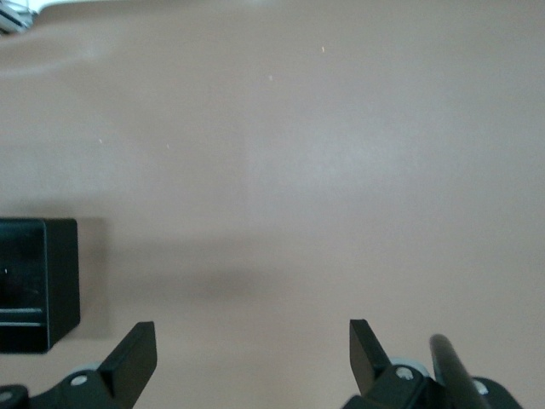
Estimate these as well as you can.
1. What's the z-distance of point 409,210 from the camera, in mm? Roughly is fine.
631 millimeters
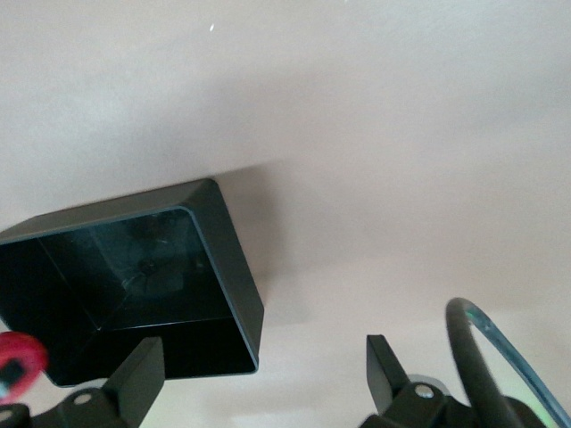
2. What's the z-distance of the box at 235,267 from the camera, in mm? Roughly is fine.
419 millimeters
